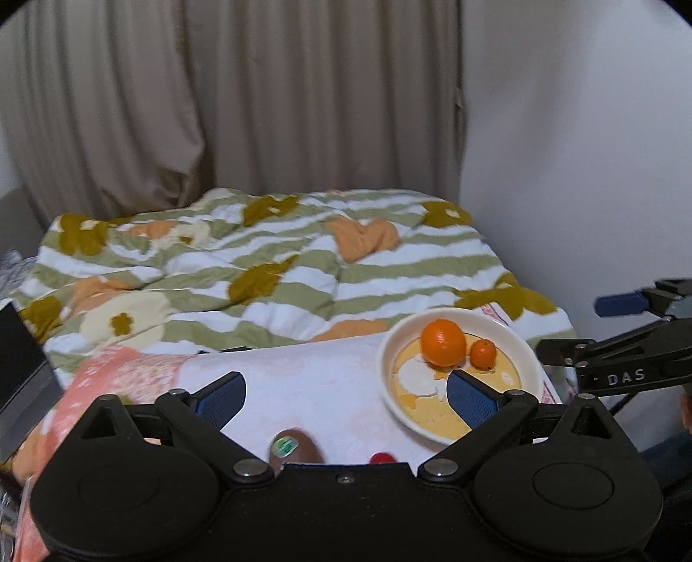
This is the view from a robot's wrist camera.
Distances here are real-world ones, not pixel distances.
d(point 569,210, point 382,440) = 0.811 metres
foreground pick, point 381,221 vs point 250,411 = point 250,411
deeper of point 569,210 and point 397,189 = point 397,189
